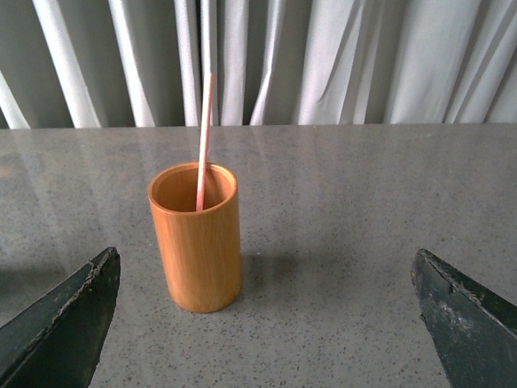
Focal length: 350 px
Prompt: Along the gripper's pointing direction, would the cup at (198, 241) lie beyond a 0.34m advance?
Response: no

Prompt: Is the cup at (198, 241) on the left or right of the gripper as seen in the photo?
Response: left

